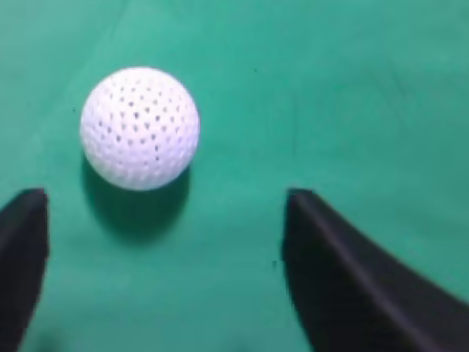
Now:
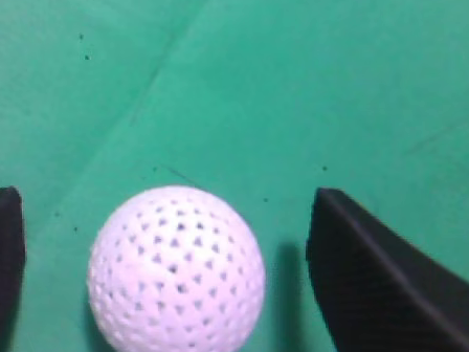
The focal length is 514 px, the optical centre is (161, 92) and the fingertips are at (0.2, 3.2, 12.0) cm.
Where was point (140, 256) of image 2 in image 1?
[111, 99]
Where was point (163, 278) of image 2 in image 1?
[125, 109]
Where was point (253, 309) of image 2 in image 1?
[189, 138]
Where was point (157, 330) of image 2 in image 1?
[122, 143]
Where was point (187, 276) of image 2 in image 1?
[141, 107]
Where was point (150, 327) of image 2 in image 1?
[117, 142]
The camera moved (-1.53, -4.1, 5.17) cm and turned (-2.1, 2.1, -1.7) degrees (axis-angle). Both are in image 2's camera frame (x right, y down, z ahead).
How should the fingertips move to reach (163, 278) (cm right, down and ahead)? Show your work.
Same point in image 1: (125, 109)
Lens distortion: small
Corrected for the turn = (125, 109) rotated by (2.1, -2.1, 1.7) degrees = (106, 89)
Disparity in y = 89 - 278 = -189 px
Pixels from centre = 89 - 92 = -3 px
Depth = (focal length · move down - pixels from centre · move ahead) / disparity = (514 · (-4.1) - (-3) · 5.17) / (-189) = (-2107.4 - (-15.51)) / (-189) = -2091.89 / (-189) = 11.1 cm
Right of the camera = (x - centre x) · depth / focal length = (163 - 161) · 11.1 / 514 = 0.0 cm
Down from the camera = (y - centre y) · depth / focal length = (278 - 92) · 11.1 / 514 = 4.0 cm
From the fingertips = (right, down, depth) - fingertips = (0.0, 4.0, 11.1) - (0.2, 3.2, 12.0) = (-0.2, 0.8, -0.9) cm
Between the fingers? yes
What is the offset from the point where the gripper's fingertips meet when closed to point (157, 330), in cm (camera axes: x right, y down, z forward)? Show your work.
Same point in image 1: (122, 143)
Lens distortion: small
Corrected for the turn = (122, 143) rotated by (2.1, -2.1, 1.7) degrees = (102, 123)
Disparity in y = 123 - 330 = -207 px
Pixels from centre = 123 - 92 = 31 px
Depth = (focal length · move down - pixels from centre · move ahead) / disparity = (514 · (-4.1) - 31 · 5.17) / (-207) = (-2107.4 - 160.27) / (-207) = -2267.67 / (-207) = 11.0 cm
Right of the camera = (x - centre x) · depth / focal length = (157 - 161) · 11.0 / 514 = -0.1 cm
Down from the camera = (y - centre y) · depth / focal length = (330 - 92) · 11.0 / 514 = 5.1 cm
From the fingertips = (right, down, depth) - fingertips = (-0.1, 5.1, 11.0) - (0.2, 3.2, 12.0) = (-0.3, 1.9, -1.0) cm
Between the fingers? maybe
